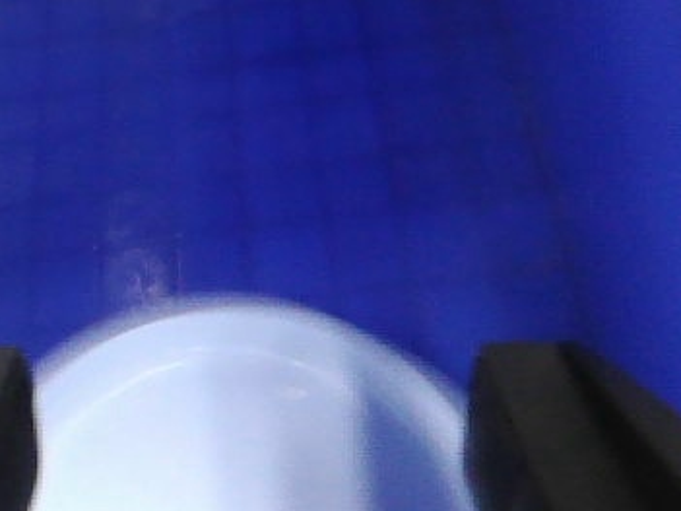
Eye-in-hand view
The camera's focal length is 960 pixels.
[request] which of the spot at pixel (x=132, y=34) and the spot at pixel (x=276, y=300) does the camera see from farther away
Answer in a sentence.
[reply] Between the spot at pixel (x=132, y=34) and the spot at pixel (x=276, y=300), the greater distance from the camera belongs to the spot at pixel (x=132, y=34).
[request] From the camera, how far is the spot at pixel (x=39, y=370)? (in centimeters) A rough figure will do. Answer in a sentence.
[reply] The spot at pixel (x=39, y=370) has a depth from the camera of 37 centimetres.
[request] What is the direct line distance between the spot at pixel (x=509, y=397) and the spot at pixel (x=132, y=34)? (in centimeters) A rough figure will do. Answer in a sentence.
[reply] As the crow flies, the spot at pixel (x=509, y=397) to the spot at pixel (x=132, y=34) is 39 centimetres.
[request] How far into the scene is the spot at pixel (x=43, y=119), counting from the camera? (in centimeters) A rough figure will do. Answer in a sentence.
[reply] Relative to the camera, the spot at pixel (x=43, y=119) sits at a depth of 44 centimetres.
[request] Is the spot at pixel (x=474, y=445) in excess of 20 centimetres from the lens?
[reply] Nope.
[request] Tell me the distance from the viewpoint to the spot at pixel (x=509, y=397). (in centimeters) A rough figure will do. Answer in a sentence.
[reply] The spot at pixel (x=509, y=397) appears at a camera distance of 11 centimetres.
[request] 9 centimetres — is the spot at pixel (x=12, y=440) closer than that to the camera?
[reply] Nope.
